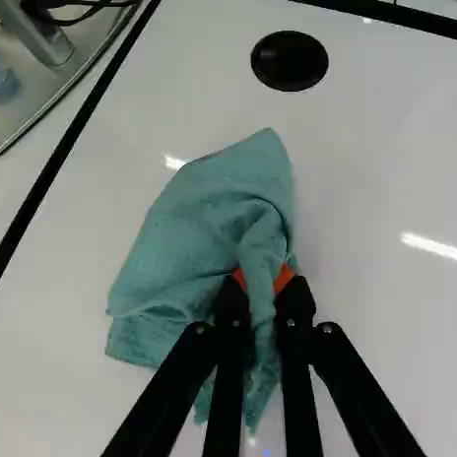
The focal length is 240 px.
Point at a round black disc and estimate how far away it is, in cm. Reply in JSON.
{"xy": [290, 62], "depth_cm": 26.9}
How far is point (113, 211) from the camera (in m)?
0.227
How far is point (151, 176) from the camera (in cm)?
23.6
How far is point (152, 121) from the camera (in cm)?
25.2
